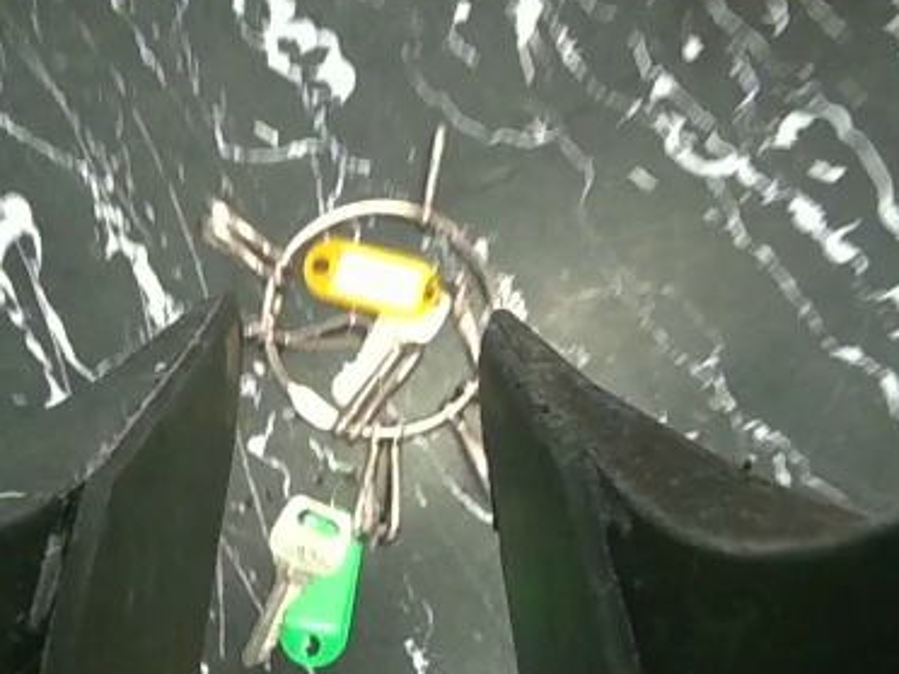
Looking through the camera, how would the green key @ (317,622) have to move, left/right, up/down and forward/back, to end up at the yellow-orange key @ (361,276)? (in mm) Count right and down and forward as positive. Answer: [+14, -107, +35]
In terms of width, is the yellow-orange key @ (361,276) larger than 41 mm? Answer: no
